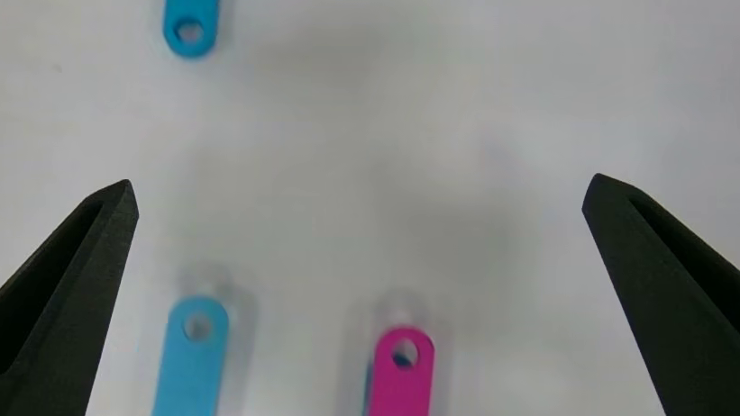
Give me the depth of the surface at (296, 200). Reply in plain English.
About 208 mm from the camera.

Where along the depth axis is the surface at (585, 143), counting from the camera? Reply in plain English.
230 mm or so.

Give me the depth of the surface at (562, 359). Reply in plain English.
Close to 218 mm.

Camera distance of the surface at (543, 302)? Reply in plain English.
I'd estimate 219 mm.

How far does the camera sit from the surface at (585, 413)? Reply in plain English.
It's roughly 216 mm from the lens.

Depth reading at the surface at (139, 158)? Reply in plain English.
It's roughly 201 mm from the lens.

The surface at (104, 367) — depth? Reply in plain English.
191 mm from the camera.

